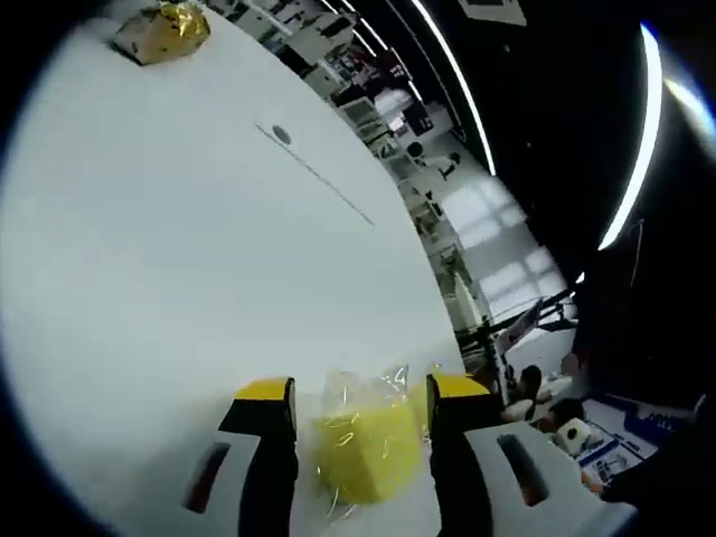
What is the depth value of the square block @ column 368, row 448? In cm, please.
~12 centimetres

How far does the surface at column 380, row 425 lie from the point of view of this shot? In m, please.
~0.14 metres

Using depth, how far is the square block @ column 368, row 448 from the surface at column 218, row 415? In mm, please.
~93 millimetres

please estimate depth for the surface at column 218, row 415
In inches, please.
~4 inches

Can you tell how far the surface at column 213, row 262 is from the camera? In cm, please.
~14 centimetres

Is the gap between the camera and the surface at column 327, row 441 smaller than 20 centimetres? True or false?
True

